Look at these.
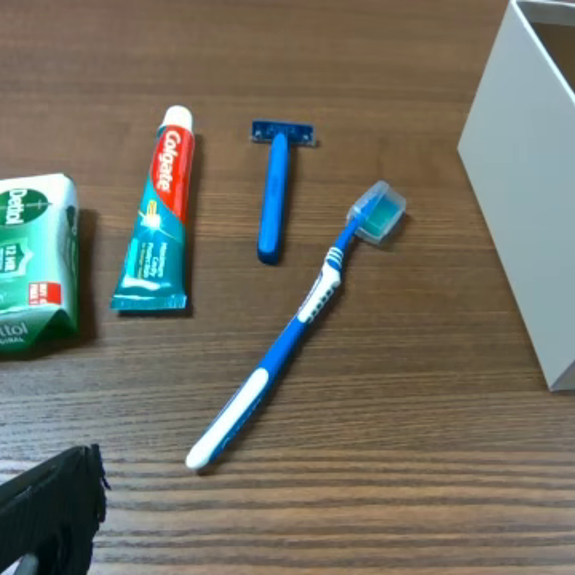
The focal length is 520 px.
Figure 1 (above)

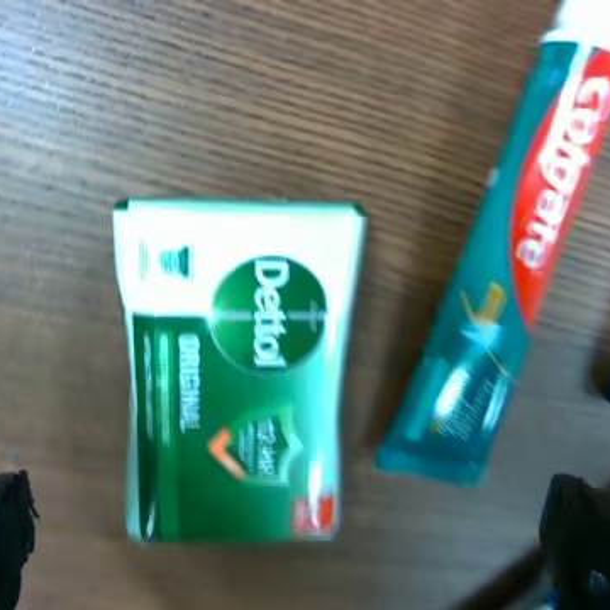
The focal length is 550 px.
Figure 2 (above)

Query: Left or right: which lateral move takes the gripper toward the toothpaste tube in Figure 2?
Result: right
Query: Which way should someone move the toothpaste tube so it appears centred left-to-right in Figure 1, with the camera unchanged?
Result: right
